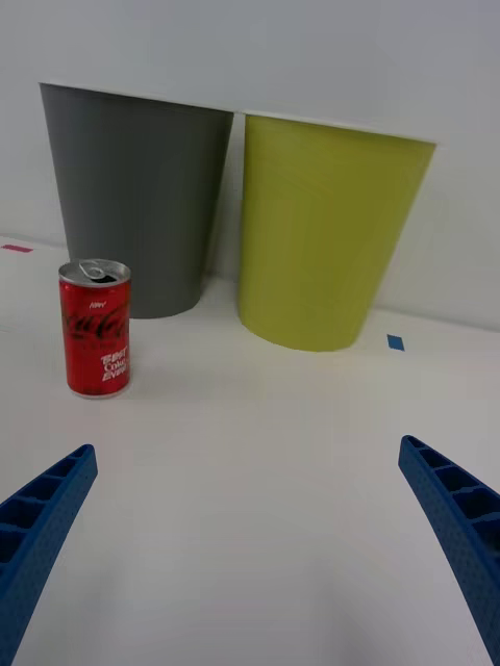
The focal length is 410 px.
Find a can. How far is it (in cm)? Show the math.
Pixel: (95, 328)
Endpoints: (94, 259), (94, 395)
Size in pixels = 395 - 259 = 136 px
Real size ≈ 11.1 cm
Distance = focal length * real size / size in pixels = 410 * 11.1 / 136 = 33.5 cm
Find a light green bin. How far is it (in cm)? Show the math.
Pixel: (324, 239)
Endpoints: (305, 350), (341, 128)
Size in pixels = sqrt((341 - 305)^2 + (350 - 128)^2) = 225 px
Real size ≈ 22.7 cm
Distance = focal length * real size / size in pixels = 410 * 22.7 / 225 = 41.4 cm
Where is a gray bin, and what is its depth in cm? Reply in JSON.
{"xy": [135, 197], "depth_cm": 40.1}
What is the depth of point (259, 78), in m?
0.50
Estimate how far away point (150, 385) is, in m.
0.37
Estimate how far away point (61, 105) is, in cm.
36.6
